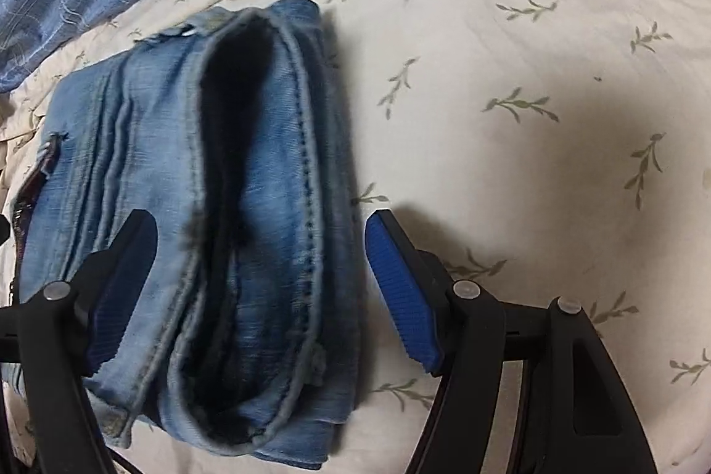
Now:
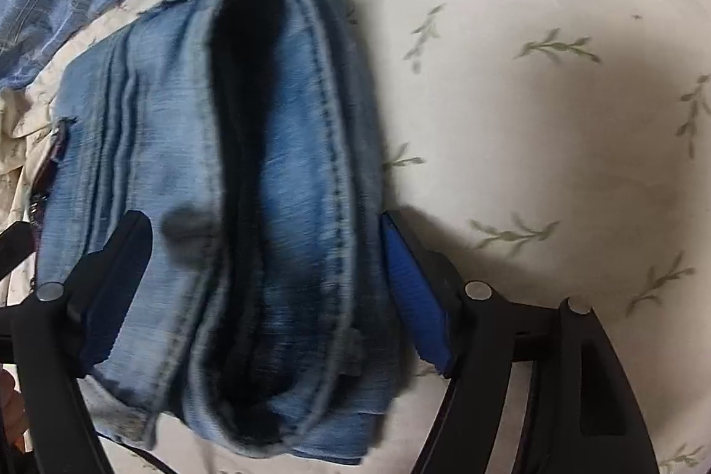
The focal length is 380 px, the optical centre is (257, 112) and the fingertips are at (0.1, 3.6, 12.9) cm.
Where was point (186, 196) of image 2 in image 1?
[171, 217]
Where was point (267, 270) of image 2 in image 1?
[241, 289]
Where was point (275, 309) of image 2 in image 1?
[247, 324]
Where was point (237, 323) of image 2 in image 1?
[211, 335]
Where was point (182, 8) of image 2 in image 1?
[179, 45]
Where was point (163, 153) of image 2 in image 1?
[151, 177]
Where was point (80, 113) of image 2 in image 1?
[72, 129]
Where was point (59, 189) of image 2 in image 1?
[47, 200]
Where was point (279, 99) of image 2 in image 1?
[261, 136]
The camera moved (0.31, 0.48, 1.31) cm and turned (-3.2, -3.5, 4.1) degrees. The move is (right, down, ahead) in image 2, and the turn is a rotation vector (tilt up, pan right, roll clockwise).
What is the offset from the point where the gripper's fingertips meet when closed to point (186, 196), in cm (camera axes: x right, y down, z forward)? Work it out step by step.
In image 1: (171, 217)
Lens distortion: too large to triangulate
Estimated depth ≈ 12.9 cm
Right of the camera = (x - centre x) · depth / focal length = (186 - 257) · 12.9 / 380 = -2.4 cm
Down from the camera = (y - centre y) · depth / focal length = (196 - 112) · 12.9 / 380 = 2.9 cm
From the fingertips = (right, down, depth) - fingertips = (-2.4, 2.9, 12.9) - (0.1, 3.6, 12.9) = (-2.5, -0.7, 0.0) cm
Between the fingers? maybe
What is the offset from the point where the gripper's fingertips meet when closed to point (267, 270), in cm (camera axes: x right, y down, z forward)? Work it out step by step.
In image 1: (241, 289)
Lens distortion: too large to triangulate
Estimated depth ≈ 12.0 cm
Right of the camera ≈ 0.3 cm
Down from the camera ≈ 5.3 cm
From the fingertips = (right, down, depth) - fingertips = (0.3, 5.3, 12.0) - (0.1, 3.6, 12.9) = (0.2, 1.7, -0.9) cm
Between the fingers? maybe
